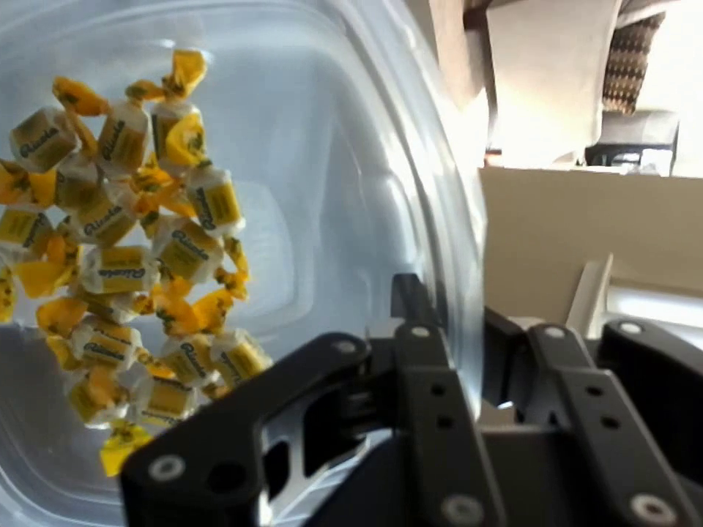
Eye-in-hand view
how far is pixel (365,403) from pixel (519,459) in real life
Measure in millimeters.
41
Depth to pixel (345,454), please. Measure in millimeters.
123
I need to know: is pixel (365,403) nearer the camera than pixel (217,497) is?
no
How far do you reckon pixel (512,447) is from pixel (541,454), in millimeters?
5
What's the as-the-crow-flies distance from pixel (345,454) to pixel (259,425), in millimeters?
35
In this picture, how far from the camera is pixel (259,425), in millimeters?
95
